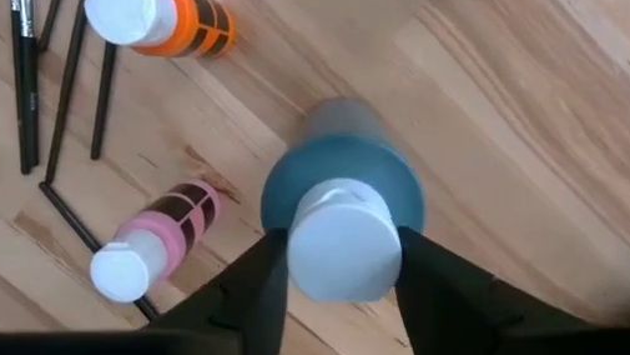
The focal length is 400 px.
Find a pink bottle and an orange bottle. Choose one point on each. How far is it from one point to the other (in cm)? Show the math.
Pink bottle: at (137, 260), depth ≈ 17.1 cm
Orange bottle: at (147, 14), depth ≈ 14.5 cm
Gap across the image ≈ 9.6 cm
Depth gap = 17.1 − 14.5 = 2.6 cm
Total distance = √(gap across the image² + depth gap²) = √(9.6² + 2.6²) = 9.9 cm
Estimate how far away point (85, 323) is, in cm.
29.7
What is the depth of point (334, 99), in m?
0.24
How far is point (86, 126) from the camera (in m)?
0.26
